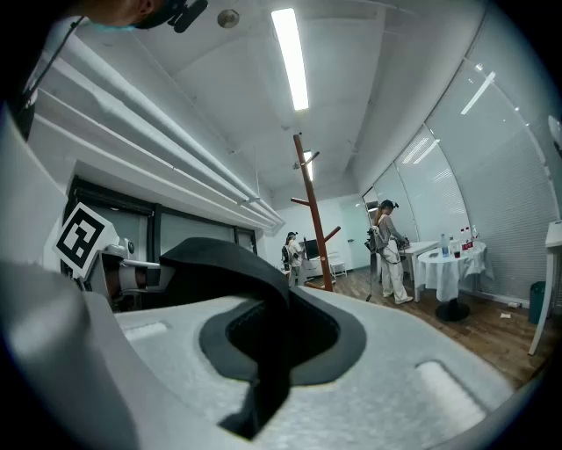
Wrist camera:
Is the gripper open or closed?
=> I can't tell, because the gripper's jaws aren't clearly visible in this view.
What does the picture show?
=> A fisheye view of a white room with people, a brown wooden stand with pegs, a cloth-covered round table holding bottles, and a large pale surface with a black strap up close.
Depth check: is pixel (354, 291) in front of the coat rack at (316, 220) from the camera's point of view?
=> Nope
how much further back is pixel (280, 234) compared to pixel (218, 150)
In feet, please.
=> Around 8.6 ft, I think.
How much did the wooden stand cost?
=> Can't tell from the photo.
